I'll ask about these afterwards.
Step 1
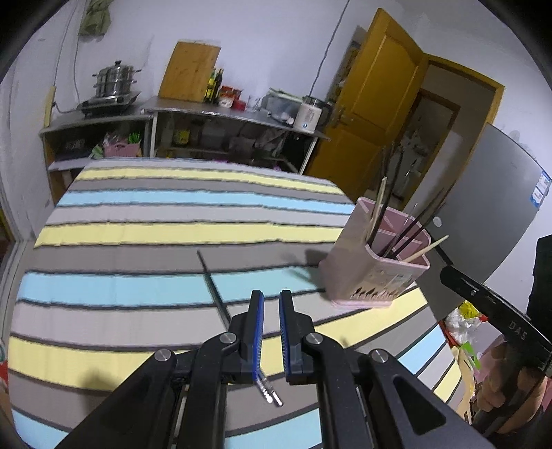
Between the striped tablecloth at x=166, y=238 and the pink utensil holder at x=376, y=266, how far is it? 0.304 meters.
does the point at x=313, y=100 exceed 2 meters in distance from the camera No.
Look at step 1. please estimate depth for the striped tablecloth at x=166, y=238 0.296 meters.
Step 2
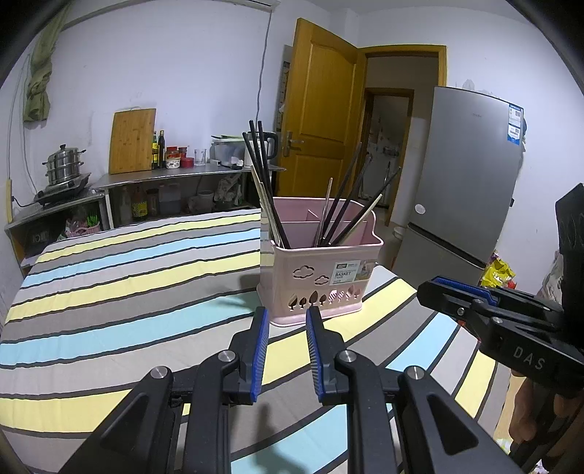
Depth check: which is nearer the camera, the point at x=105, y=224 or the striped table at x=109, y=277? The striped table at x=109, y=277.
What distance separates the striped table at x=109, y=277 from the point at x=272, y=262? 0.301 meters.
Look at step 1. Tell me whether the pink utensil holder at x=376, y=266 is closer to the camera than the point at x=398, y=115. Yes.
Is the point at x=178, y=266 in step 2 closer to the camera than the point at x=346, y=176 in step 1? Yes.
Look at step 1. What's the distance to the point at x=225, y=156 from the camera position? 1.415 meters.
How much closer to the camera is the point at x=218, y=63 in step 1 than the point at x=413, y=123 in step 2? 1.157 meters.
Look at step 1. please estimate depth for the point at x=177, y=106 0.915 meters.
